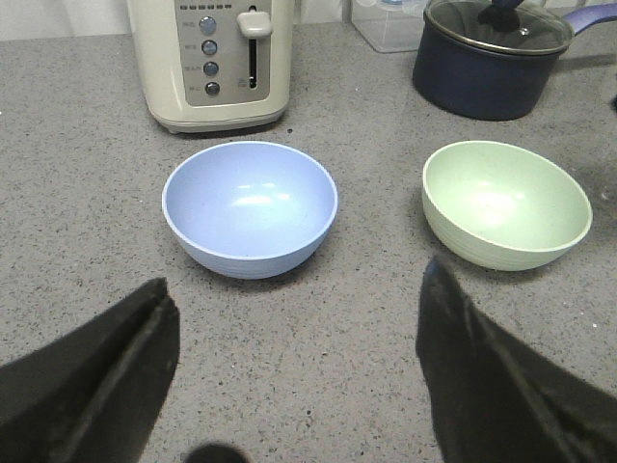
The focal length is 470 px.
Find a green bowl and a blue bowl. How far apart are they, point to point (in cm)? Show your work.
Green bowl: pixel (508, 211), depth ≈ 43.2 cm
Blue bowl: pixel (249, 206), depth ≈ 41.0 cm
Difference in the image plane ≈ 23.4 cm
Depth difference = 43.2 − 41.0 = 2.2 cm
Distance = √(difference in the image plane² + depth difference²) = √(23.4² + 2.2²) = 23.5 cm
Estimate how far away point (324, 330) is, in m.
0.341
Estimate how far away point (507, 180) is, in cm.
44.0
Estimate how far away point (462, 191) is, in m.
0.442
